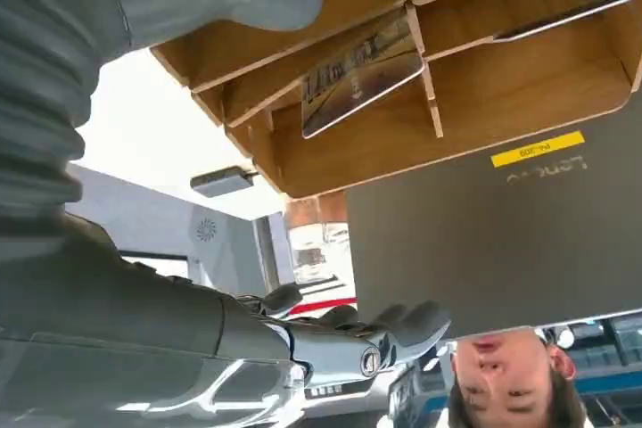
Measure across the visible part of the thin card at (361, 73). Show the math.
Real size ~ 5.3 cm
Edges: (302, 108), (414, 43)
Size in the image = sqrt((414 - 302)**2 + (108 - 43)**2) = 129 px
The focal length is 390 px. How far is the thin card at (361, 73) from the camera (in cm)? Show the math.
Depth = focal length * real size / size in the image = 390 * 5.3 / 129 = 16.0 cm
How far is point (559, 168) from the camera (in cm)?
31.9
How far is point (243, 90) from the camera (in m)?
0.19
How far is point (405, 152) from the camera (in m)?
0.22
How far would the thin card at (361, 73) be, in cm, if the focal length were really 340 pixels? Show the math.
Depth = focal length * real size / size in the image = 340 * 5.3 / 129 = 14.0 cm
